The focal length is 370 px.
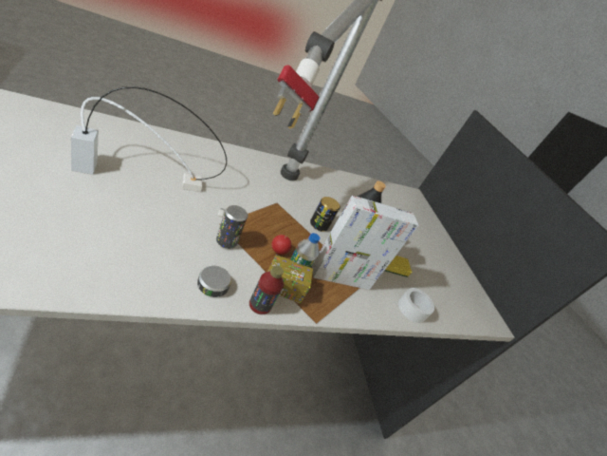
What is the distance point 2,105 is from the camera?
3.900 feet

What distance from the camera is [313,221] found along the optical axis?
132.3 centimetres

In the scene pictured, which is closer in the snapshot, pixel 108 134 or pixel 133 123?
pixel 108 134

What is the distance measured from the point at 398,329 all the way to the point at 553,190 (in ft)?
2.367

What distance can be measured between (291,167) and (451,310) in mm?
793

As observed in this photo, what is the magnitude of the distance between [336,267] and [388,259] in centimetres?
15.8

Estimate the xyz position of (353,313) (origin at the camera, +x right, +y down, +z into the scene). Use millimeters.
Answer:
(148, 253, 1106)

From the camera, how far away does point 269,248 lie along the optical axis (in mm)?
1170

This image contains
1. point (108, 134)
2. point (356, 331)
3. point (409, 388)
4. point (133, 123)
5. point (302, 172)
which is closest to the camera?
point (356, 331)

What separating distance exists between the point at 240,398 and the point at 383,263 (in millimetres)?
1076

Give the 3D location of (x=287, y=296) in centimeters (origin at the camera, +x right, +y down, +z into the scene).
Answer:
(-4.4, 19.3, 104.1)

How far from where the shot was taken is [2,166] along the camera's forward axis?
1012 millimetres

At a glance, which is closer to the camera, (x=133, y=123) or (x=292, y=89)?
(x=292, y=89)

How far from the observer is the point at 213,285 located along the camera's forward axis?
37.22 inches

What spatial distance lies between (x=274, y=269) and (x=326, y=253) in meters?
0.228

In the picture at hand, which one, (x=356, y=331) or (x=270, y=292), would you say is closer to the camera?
(x=270, y=292)

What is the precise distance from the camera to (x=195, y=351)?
182.9 centimetres

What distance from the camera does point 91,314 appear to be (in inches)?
32.16

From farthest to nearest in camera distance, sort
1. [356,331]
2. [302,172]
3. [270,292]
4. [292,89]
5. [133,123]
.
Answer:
[302,172] > [133,123] > [356,331] > [292,89] > [270,292]

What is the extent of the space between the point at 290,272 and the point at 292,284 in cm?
3.5

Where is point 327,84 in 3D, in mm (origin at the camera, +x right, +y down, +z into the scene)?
(86, -512, 1325)

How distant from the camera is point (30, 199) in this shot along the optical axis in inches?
38.21

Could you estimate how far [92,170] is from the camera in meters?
1.107
